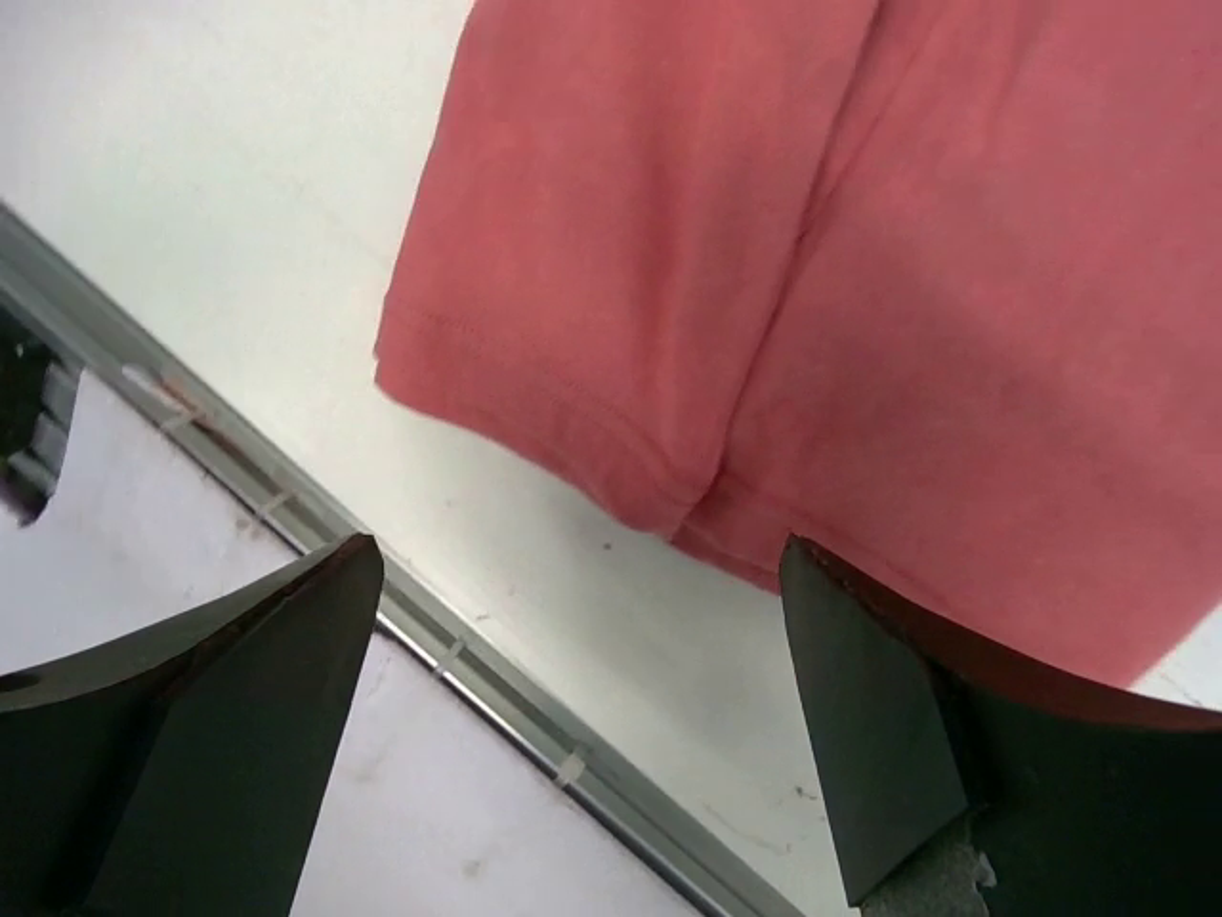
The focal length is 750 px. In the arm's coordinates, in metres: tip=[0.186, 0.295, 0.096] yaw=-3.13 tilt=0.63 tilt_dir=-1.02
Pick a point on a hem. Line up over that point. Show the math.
Hem: at (611, 449)
Spot straight below the gripper: (670, 454)
Gap right in the image ~ -0.019 m
Gap up in the image ~ -0.002 m
Image right, in the arm's axes = (cos(yaw), sin(yaw)) = (cos(-3.13), sin(-3.13)) = (-1.000, -0.012)
Image up, in the arm's axes = (-sin(yaw), cos(yaw)) = (0.012, -1.000)
Move = gap right * image right + gap up * image up = -0.019 * (-1.000, -0.012) + (-0.002) * (0.012, -1.000) = (0.019, 0.002) m
Target = tip + move = (0.186, 0.295) + (0.019, 0.002) = (0.205, 0.297) m
Distance to move = sqrt(0.019**2 + 0.002**2) = 0.019 m
Lined up before moving (within 0.02 m)? 0.019 < 0.02, so yes
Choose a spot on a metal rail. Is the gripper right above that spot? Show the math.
Metal rail: at (480, 669)
Spot straight below the gripper: (670, 454)
Gap right in the image ~ -0.080 m
Gap up in the image ~ -0.106 m
Image right, in the arm's axes = (cos(yaw), sin(yaw)) = (cos(-3.13), sin(-3.13)) = (-1.000, -0.012)
Image up, in the arm's axes = (-sin(yaw), cos(yaw)) = (0.012, -1.000)
Move = gap right * image right + gap up * image up = -0.080 * (-1.000, -0.012) + (-0.106) * (0.012, -1.000) = (0.079, 0.107) m
Target = tip + move = (0.186, 0.295) + (0.079, 0.107) = (0.265, 0.402) m
Distance to move = sqrt(0.079**2 + 0.107**2) = 0.133 m
Lined up (within 0.02 m)? 0.133 >= 0.02, so no
